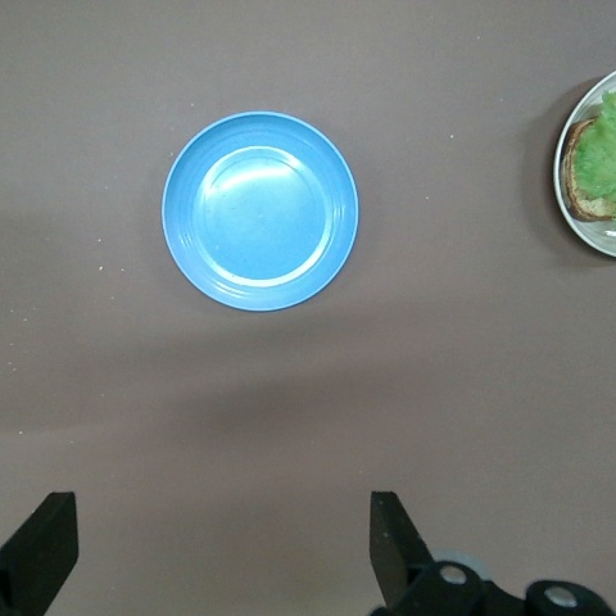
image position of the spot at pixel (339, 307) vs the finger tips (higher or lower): Higher
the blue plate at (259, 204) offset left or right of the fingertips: Right by 1.3 cm
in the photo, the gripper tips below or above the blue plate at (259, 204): Below
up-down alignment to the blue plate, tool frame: Up by 14.3 cm
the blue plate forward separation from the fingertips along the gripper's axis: 36.5 cm
